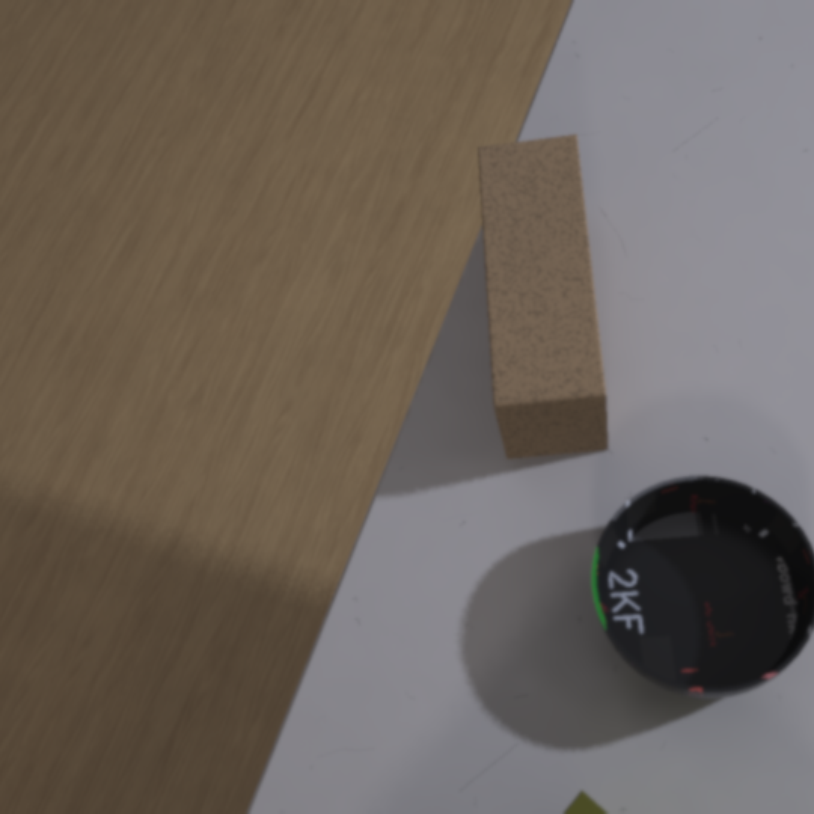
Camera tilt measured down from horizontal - 62°
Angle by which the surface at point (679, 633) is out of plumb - 90°
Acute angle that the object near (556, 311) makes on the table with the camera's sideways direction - 89°
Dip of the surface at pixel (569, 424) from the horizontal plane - 90°
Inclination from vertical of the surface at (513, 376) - 90°
